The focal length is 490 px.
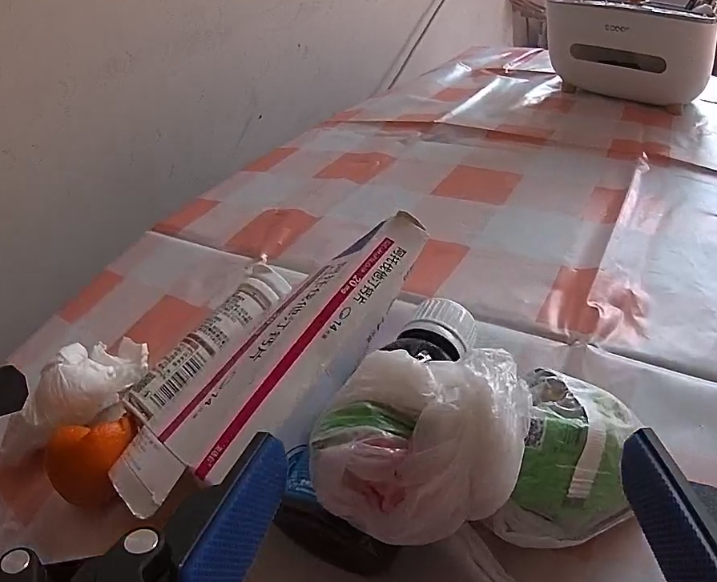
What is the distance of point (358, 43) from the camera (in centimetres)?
80.3

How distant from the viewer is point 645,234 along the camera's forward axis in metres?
0.274

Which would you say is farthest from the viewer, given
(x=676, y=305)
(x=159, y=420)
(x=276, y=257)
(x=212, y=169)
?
(x=212, y=169)

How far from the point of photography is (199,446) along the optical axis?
15.5 cm

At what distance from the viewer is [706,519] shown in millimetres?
64

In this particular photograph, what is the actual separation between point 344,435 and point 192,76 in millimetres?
602

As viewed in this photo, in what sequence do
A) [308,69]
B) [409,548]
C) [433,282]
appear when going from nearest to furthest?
[409,548] < [433,282] < [308,69]

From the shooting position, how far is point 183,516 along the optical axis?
0.085m

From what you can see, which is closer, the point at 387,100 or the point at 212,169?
the point at 387,100

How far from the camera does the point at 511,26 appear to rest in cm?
126.0

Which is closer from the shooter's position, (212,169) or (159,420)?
(159,420)

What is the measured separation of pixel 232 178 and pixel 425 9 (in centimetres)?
72.3

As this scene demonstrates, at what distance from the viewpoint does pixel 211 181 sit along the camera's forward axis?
65.6 centimetres

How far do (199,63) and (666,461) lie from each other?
0.661m

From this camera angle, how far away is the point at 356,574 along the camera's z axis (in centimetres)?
15.1

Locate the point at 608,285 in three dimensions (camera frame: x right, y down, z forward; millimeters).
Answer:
(135, -4, 244)

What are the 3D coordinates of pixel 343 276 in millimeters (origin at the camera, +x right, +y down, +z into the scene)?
(-6, -6, 191)

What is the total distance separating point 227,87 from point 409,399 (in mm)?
628

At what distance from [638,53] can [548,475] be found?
0.496 meters

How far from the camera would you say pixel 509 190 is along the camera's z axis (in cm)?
34.3

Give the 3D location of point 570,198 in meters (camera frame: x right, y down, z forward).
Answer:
(0.148, -0.067, 0.322)

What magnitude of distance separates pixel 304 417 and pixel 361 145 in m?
0.345

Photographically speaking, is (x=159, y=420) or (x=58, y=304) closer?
(x=159, y=420)
